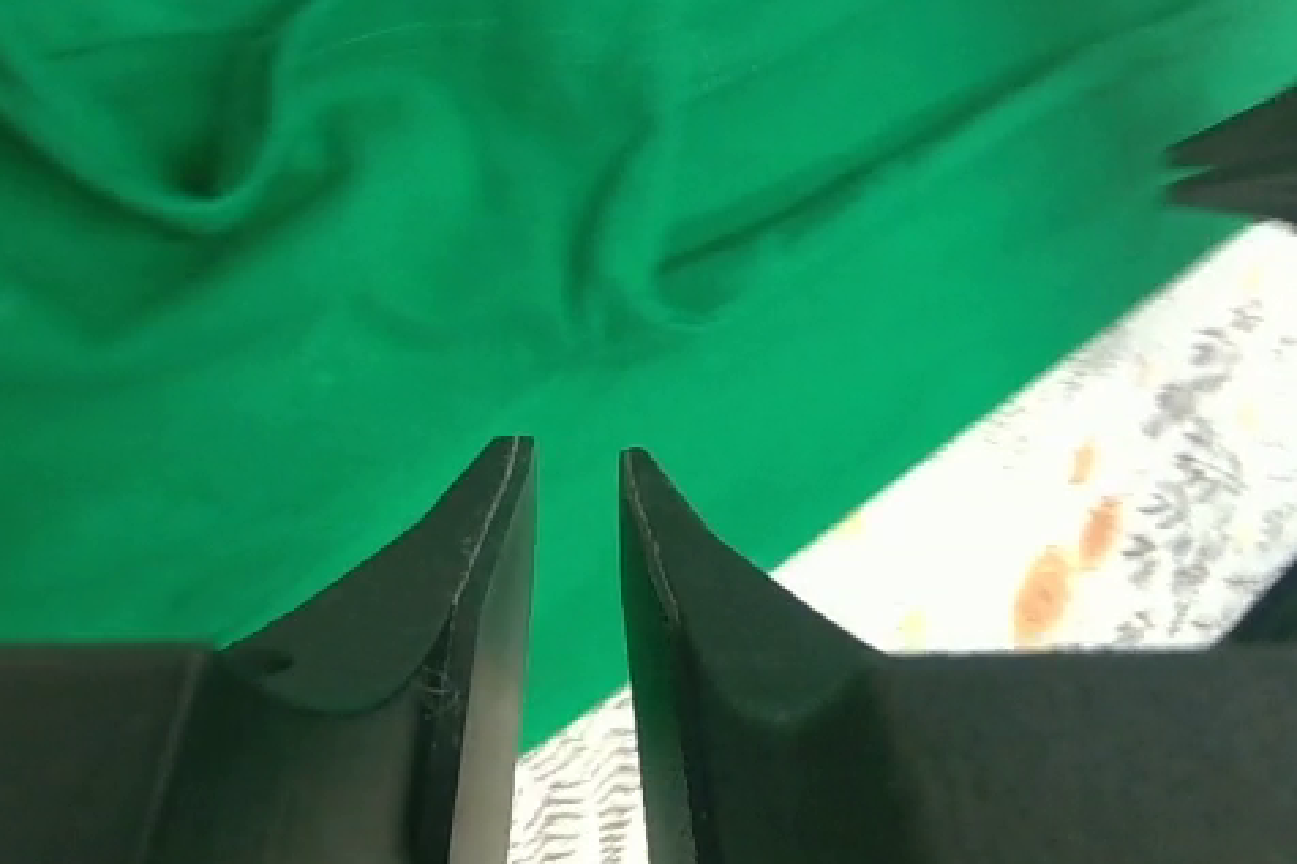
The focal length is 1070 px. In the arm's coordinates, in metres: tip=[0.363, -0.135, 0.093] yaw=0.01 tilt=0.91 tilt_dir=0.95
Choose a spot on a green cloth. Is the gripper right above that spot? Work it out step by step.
Green cloth: at (282, 88)
Spot straight below the gripper: (338, 371)
Error right in the image ≈ -0.010 m
Error up in the image ≈ 0.053 m
Image right, in the arm's axes = (cos(yaw), sin(yaw)) = (cos(0.01), sin(0.01)) = (1.000, 0.010)
Image up, in the arm's axes = (-sin(yaw), cos(yaw)) = (-0.010, 1.000)
Move = error right × image right + error up × image up = -0.010 × (1.000, 0.010) + 0.053 × (-0.010, 1.000) = (-0.011, 0.053) m
Goal = tip + move = (0.363, -0.135) + (-0.011, 0.053) = (0.352, -0.082) m
Length of the move = √((-0.011)² + 0.053²) = 0.054 m
Lined up (within 0.02 m)? 0.054 ≥ 0.02, so no
